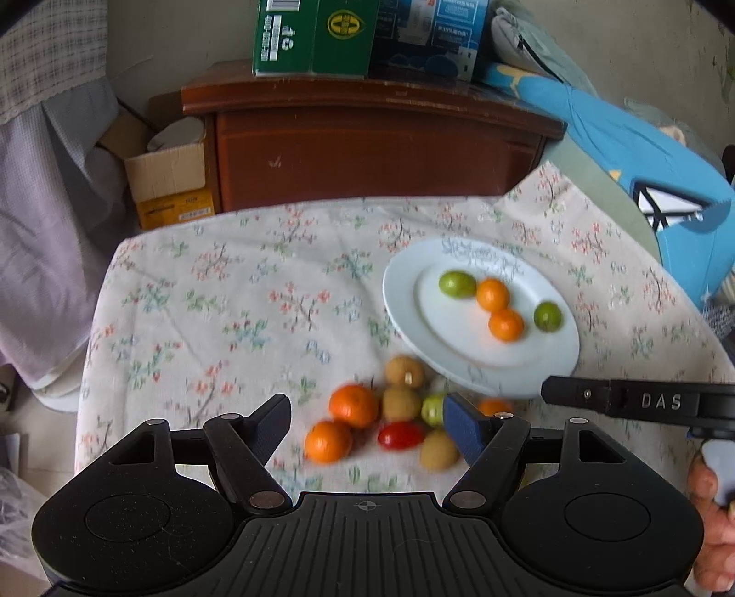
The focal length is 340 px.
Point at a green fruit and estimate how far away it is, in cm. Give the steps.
Pixel: (431, 410)
Edges: (431, 426), (434, 395)
Size in the image = √((434 - 431)² + (426 - 395)²) = 31 px
Actual size ≈ 2.1 cm
Distance from the camera = focal length × actual size / size in the image = 340 × 2.1 / 31 = 23.0 cm
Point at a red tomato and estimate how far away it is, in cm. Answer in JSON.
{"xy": [400, 434], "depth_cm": 20.8}
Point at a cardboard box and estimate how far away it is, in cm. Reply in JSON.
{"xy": [170, 184], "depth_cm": 40.7}
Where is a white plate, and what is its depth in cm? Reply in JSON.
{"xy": [459, 353], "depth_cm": 27.1}
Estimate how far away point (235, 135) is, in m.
0.295
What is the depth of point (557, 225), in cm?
41.9
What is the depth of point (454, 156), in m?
0.393
